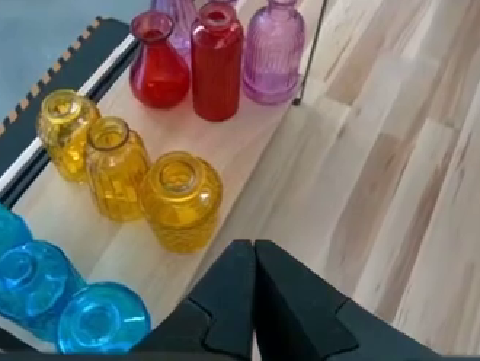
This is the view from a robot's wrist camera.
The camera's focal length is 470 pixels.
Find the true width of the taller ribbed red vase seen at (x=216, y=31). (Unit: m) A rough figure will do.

0.05 metres

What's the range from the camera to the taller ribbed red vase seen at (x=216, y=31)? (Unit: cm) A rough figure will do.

44 centimetres

